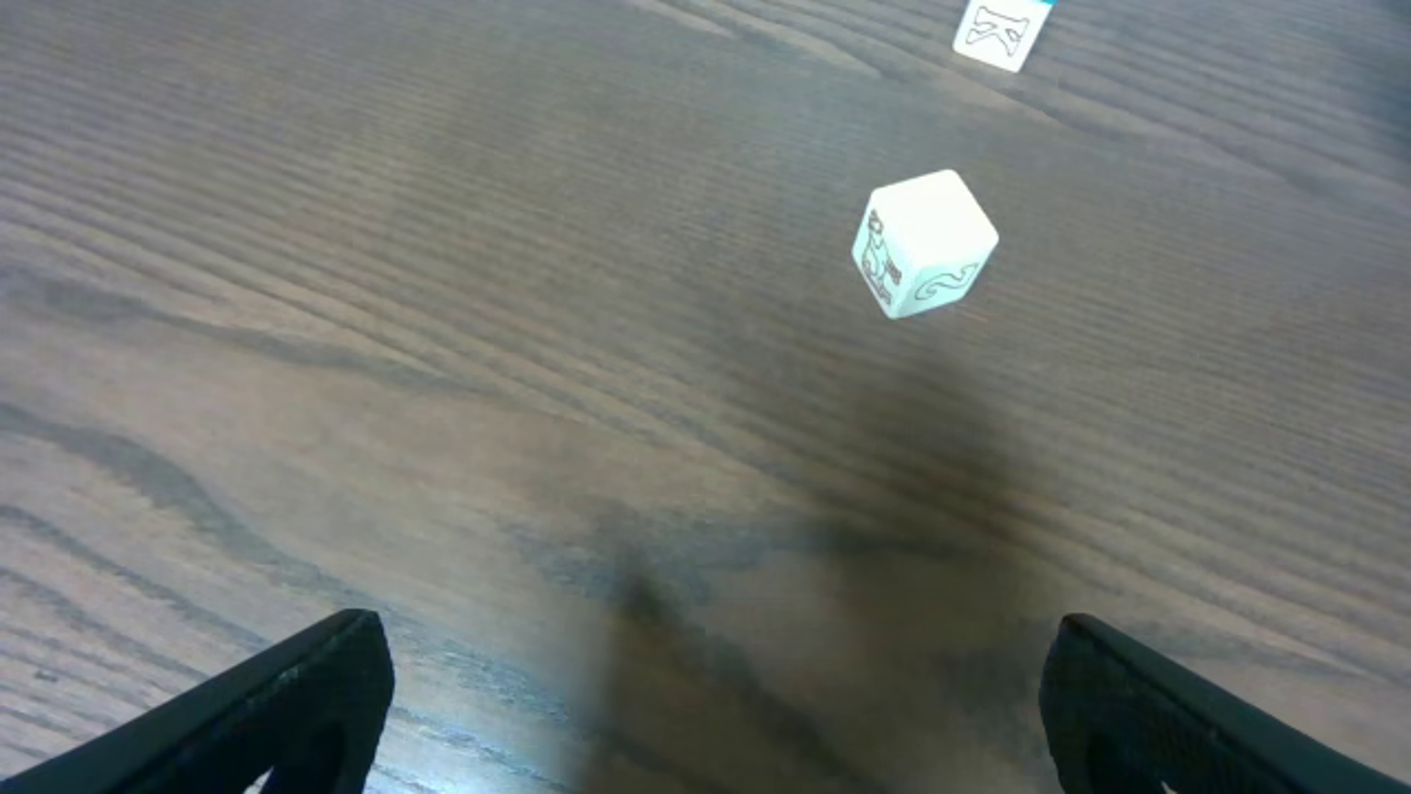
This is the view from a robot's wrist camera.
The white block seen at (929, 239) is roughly 4 centimetres across.
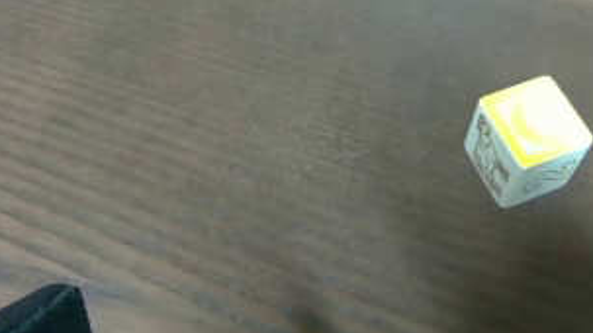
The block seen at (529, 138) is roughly 4 centimetres across.
